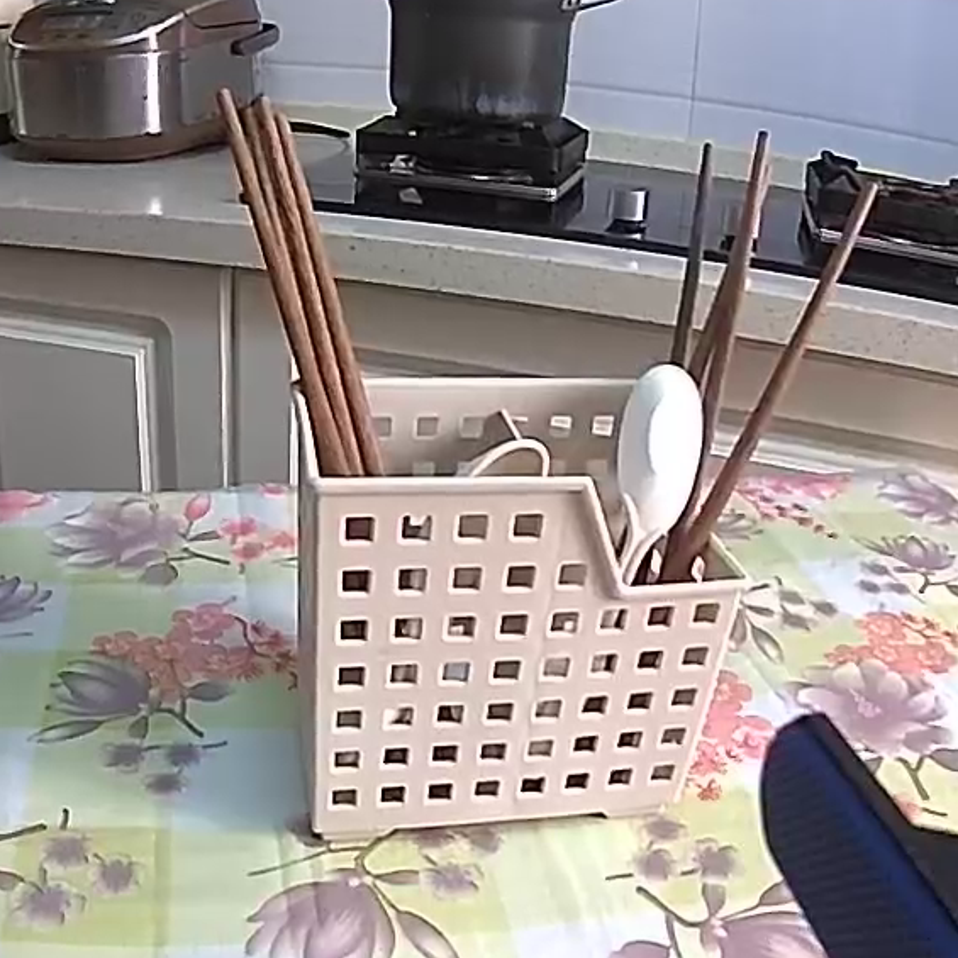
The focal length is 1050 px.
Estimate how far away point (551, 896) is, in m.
0.333
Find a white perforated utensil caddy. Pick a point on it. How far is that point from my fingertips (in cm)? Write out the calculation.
Where the fingertips would meet: at (331, 712), depth ≈ 13.1 cm
White perforated utensil caddy: at (484, 673), depth ≈ 32.8 cm
Ahead = object depth − fingertip depth = 32.8 − 13.1 = 19.7 cm
Right of the fingertips ≈ 4.9 cm
Down from the fingertips ≈ 4.0 cm
Distance = √(ahead² + right² + down²) = √(19.7² + 4.9² + 4.0²) = 20.7 cm
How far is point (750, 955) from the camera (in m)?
0.303
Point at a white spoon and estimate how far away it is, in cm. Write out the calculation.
Location: (662, 421)
Opposite edges: (660, 365), (660, 540)
Size in pixels = 540 − 365 = 175 px
Real size ≈ 6.1 cm
Distance from the camera = focal length × real size ÷ size in pixels = 1050 × 6.1 ÷ 175 = 36.6 cm
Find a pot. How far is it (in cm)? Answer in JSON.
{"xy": [484, 39], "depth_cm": 95.8}
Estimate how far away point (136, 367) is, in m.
0.983
